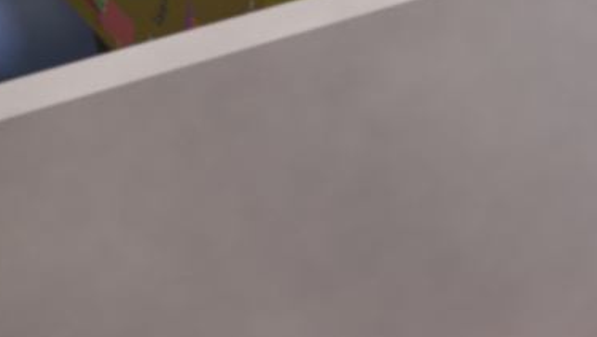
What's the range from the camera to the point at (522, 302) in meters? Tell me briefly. It's 0.348 m away.
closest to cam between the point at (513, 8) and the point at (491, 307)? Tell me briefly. The point at (513, 8) is closer to the camera.
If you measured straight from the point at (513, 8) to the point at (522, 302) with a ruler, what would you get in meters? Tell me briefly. It's about 0.100 m.
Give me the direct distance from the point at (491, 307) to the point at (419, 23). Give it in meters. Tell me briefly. Close to 0.102 m.
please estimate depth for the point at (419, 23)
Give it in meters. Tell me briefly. Close to 0.277 m.
